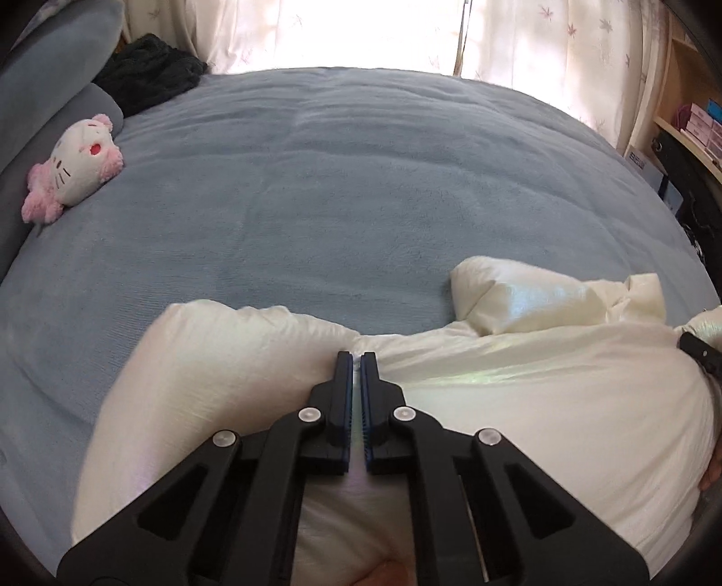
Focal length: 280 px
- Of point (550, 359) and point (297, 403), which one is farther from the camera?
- Point (550, 359).
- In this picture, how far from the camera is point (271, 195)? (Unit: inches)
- 10.1 in.
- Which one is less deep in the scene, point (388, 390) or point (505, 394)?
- Point (388, 390).
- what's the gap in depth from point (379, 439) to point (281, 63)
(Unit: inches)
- 31.4 in.
